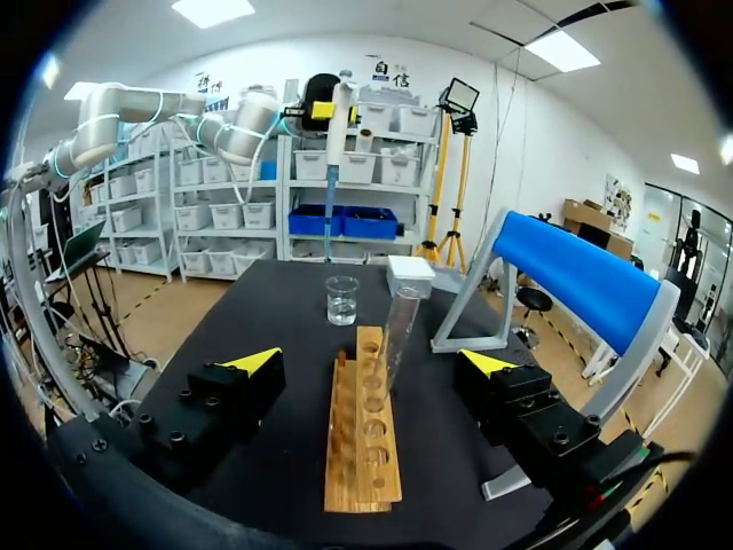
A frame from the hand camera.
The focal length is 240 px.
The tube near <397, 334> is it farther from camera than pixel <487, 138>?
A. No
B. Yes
A

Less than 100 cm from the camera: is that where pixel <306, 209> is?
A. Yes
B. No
B

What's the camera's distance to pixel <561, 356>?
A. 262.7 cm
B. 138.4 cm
B

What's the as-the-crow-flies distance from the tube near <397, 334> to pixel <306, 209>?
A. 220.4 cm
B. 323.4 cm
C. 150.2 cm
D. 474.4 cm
A

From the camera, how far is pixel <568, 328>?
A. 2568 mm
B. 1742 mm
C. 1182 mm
B

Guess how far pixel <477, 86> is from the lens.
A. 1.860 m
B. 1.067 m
A

